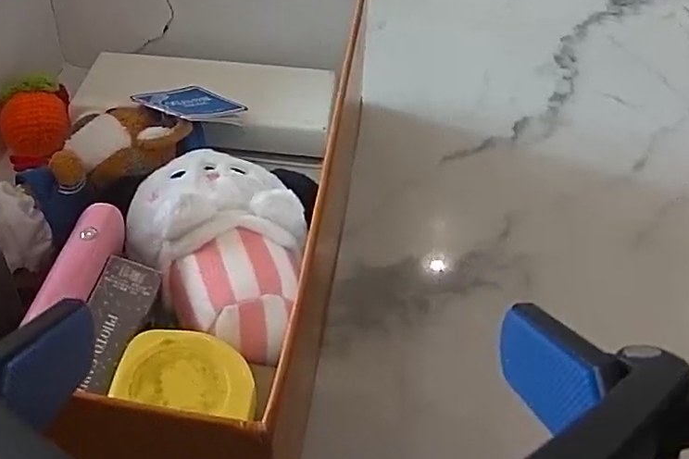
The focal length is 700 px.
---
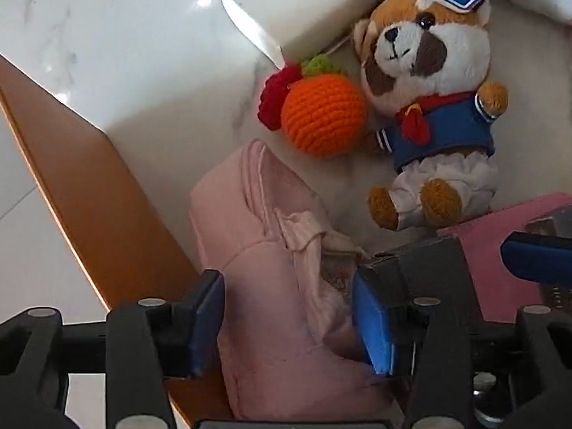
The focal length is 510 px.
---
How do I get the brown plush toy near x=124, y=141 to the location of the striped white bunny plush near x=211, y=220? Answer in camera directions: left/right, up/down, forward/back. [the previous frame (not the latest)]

48 millimetres right, 33 millimetres down, 44 millimetres back.

